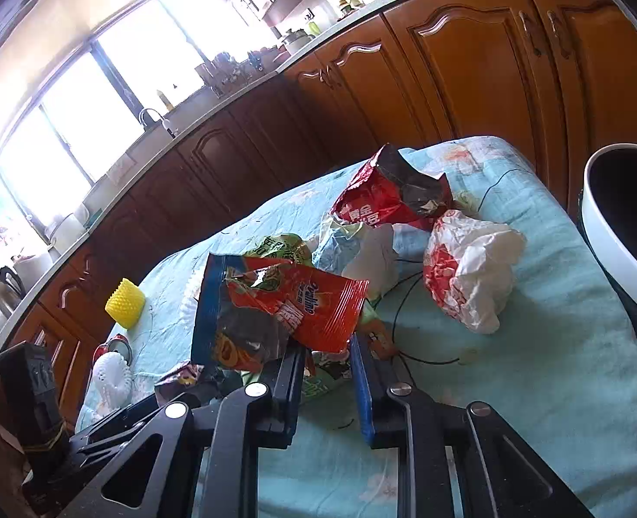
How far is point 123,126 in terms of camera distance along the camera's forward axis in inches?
50.83

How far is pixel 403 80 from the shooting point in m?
0.668

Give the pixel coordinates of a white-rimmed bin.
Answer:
(614, 250)

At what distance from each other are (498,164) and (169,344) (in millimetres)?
435

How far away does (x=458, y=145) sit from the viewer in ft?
0.869

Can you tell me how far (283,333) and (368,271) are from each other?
0.078 meters

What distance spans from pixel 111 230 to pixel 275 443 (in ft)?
4.907

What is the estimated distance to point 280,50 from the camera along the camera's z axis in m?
1.349

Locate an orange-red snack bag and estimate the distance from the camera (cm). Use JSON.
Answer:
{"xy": [310, 306], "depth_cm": 10.8}

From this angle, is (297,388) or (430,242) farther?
(430,242)

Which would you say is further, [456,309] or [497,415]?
[456,309]

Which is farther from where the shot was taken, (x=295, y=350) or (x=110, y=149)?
(x=110, y=149)

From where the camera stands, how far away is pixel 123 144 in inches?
51.95

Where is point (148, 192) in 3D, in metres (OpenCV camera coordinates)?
(-0.857, -0.342, 1.126)

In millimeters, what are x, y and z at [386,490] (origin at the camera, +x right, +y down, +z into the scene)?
(32, 111, 89)

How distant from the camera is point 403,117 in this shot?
0.804 metres

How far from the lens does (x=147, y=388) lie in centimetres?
26.0

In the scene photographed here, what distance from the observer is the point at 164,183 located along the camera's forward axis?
114.9cm

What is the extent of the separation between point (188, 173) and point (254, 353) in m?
1.346
